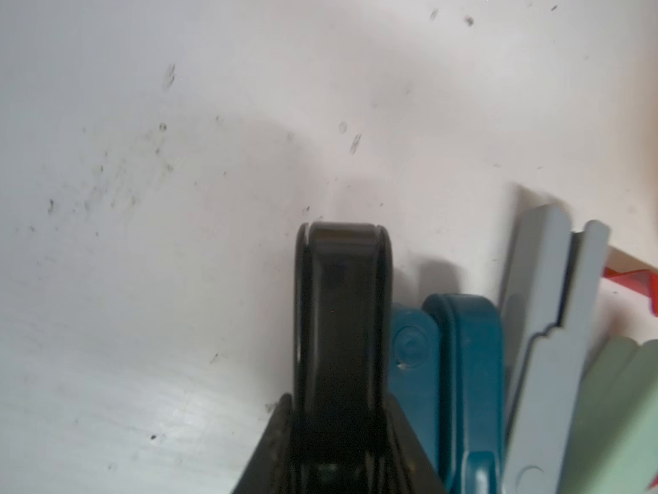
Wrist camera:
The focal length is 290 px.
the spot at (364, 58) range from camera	16cm.
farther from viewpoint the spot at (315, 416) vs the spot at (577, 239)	The spot at (577, 239).
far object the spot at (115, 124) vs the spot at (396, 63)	The spot at (396, 63).
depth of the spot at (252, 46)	15cm.
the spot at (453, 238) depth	16cm.
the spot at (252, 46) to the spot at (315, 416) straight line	16cm.
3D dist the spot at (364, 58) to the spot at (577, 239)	15cm.
